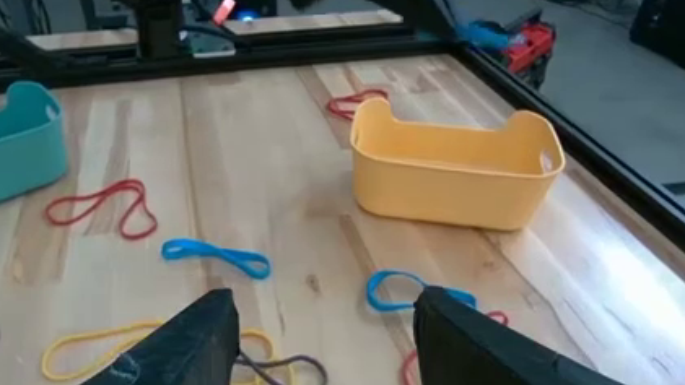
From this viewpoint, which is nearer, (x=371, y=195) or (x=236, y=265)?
(x=236, y=265)

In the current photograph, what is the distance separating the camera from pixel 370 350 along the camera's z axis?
32.2cm

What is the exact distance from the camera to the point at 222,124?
54.1 cm

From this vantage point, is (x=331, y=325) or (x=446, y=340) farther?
(x=331, y=325)

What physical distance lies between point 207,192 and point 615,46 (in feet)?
11.405

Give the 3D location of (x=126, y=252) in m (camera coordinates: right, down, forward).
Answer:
(-0.160, 0.044, 0.374)

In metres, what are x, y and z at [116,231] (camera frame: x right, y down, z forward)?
(-0.176, 0.030, 0.394)

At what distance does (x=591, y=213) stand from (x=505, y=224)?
86 millimetres

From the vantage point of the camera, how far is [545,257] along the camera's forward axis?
0.403 metres

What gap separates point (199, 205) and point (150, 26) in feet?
0.930

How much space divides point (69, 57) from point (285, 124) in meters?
0.288

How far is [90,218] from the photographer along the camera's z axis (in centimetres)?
40.5

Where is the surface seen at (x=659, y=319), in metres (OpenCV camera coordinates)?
(0.203, 0.083, 0.359)

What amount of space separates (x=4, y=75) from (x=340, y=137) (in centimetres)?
39.4

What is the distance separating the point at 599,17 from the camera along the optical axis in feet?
12.426

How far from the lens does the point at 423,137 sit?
48.1 cm

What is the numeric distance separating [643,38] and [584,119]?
1.135 m

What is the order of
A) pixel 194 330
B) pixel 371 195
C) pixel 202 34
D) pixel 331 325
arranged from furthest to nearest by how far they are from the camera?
pixel 202 34 > pixel 371 195 > pixel 331 325 > pixel 194 330

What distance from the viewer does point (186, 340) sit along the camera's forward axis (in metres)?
0.076

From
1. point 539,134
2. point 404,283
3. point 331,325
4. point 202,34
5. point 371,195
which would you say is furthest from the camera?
point 202,34

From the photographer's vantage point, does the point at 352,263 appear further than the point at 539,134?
No

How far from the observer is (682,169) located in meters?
2.227

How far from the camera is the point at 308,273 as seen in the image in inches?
14.60
